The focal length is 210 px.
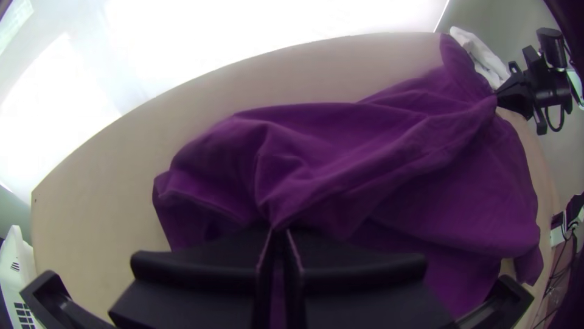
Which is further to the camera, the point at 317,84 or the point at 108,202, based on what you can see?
the point at 317,84

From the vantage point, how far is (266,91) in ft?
0.74

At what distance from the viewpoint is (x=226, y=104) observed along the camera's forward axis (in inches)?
8.59

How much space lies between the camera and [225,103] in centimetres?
21.9

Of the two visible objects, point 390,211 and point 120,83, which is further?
point 120,83

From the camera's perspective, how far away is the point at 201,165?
13.4 cm

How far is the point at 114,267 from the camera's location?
5.50 inches

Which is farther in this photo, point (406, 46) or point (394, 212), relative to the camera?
point (406, 46)

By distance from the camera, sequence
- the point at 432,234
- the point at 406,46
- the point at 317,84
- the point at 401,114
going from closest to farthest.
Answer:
the point at 432,234, the point at 401,114, the point at 317,84, the point at 406,46

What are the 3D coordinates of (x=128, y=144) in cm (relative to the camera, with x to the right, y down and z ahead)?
(-17.2, -2.8, 19.6)

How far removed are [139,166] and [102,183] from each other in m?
0.06

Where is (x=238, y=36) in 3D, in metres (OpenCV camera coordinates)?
(-0.095, -0.327, 0.440)

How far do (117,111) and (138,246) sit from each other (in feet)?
1.44

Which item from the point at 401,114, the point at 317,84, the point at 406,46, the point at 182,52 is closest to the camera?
the point at 401,114

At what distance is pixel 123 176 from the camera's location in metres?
0.18

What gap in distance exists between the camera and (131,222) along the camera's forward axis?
0.526 ft

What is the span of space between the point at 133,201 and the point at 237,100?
154 millimetres

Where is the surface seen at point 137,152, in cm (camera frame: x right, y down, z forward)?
(-15.2, -1.8, 19.2)

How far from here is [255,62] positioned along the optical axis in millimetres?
251

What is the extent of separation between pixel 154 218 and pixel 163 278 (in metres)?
0.15

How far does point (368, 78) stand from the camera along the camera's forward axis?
0.24 metres

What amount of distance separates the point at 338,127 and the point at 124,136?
23.9 cm

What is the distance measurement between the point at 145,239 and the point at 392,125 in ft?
0.84
